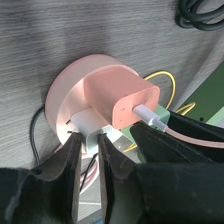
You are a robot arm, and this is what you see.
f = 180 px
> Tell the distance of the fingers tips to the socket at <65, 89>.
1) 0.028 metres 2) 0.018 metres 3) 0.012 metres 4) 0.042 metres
4
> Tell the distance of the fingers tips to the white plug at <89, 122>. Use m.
0.011 metres
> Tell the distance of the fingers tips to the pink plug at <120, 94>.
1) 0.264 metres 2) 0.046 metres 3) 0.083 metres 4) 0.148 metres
2
